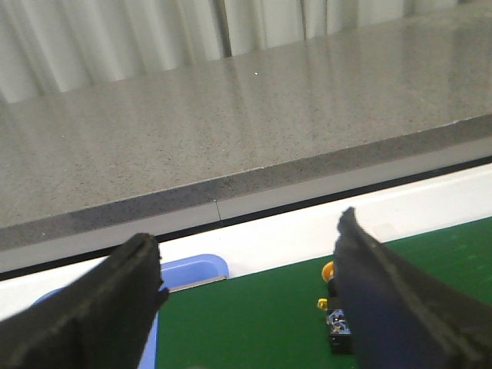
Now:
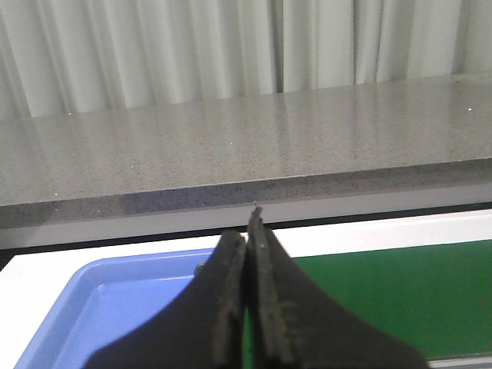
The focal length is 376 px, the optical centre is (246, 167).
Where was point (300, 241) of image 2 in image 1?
[266, 237]
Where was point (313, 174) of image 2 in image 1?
[272, 165]
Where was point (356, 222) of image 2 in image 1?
[321, 205]
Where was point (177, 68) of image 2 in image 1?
[110, 41]
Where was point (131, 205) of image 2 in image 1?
[78, 224]
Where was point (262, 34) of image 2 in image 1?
out of view
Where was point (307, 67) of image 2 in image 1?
[254, 25]
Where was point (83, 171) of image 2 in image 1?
[19, 187]
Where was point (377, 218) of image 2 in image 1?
[342, 197]
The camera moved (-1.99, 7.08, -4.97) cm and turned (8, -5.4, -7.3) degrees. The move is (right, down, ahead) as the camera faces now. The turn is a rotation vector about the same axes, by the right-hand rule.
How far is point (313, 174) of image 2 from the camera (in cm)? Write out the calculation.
Match in image 1: (272, 165)
Lens distortion: small
Corrected for the turn = (272, 165) rotated by (-8, 5.4, 7.3) degrees = (305, 224)
Disparity in y = 224 - 174 = 50 px
Pixels from centre = 224 - 167 = 57 px
Depth = (focal length * move down - pixels from centre * move ahead) / disparity = (376 * 7.08 - 57 * (-4.97)) / 50 = (2662.08 - (-283.29)) / 50 = 2945.37 / 50 = 58.9 cm
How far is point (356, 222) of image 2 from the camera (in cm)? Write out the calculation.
Match in image 1: (321, 205)
Lens distortion: small
Corrected for the turn = (321, 205) rotated by (-8, 5.4, 7.3) degrees = (352, 273)
Disparity in y = 273 - 222 = 51 px
Pixels from centre = 273 - 167 = 106 px
Depth = (focal length * move down - pixels from centre * move ahead) / disparity = (376 * 7.08 - 106 * (-4.97)) / 51 = (2662.08 - (-526.82)) / 51 = 3188.9 / 51 = 62.5 cm
